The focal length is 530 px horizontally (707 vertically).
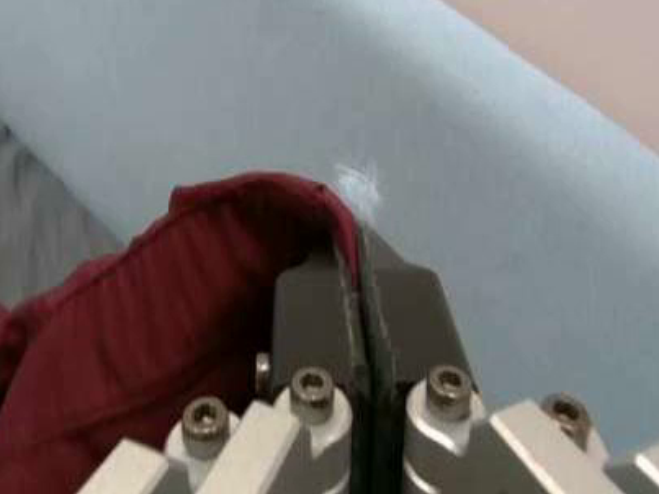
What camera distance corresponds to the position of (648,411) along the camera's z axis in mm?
507

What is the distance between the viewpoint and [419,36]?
0.541 m

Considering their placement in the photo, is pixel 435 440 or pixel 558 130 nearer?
pixel 435 440

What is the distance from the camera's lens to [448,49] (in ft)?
1.763

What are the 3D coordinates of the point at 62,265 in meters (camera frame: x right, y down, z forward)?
(-0.322, 0.017, 0.617)

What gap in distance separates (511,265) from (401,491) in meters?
0.468

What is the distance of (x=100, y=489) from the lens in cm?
6.9

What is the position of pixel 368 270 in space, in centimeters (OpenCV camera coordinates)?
(0.9, 0.4, 12.0)

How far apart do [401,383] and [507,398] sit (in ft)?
1.671

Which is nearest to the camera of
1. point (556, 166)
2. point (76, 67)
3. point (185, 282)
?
point (185, 282)

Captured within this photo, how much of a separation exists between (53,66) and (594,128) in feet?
2.202

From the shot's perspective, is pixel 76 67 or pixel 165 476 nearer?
pixel 165 476

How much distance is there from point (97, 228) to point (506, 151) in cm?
52.7

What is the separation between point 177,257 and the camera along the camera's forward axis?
146 millimetres

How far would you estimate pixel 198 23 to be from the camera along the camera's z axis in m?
0.610

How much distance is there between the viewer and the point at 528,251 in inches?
20.49

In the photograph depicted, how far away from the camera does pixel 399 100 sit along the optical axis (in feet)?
1.773

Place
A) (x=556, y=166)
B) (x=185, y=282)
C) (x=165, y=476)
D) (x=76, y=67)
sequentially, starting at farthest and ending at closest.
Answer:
1. (x=76, y=67)
2. (x=556, y=166)
3. (x=185, y=282)
4. (x=165, y=476)

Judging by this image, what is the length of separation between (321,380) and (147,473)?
0.030 m

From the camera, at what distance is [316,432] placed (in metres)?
0.085

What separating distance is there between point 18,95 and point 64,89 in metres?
0.099

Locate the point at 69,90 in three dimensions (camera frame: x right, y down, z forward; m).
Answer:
(-0.360, -0.162, 0.711)

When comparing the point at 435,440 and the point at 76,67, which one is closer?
the point at 435,440
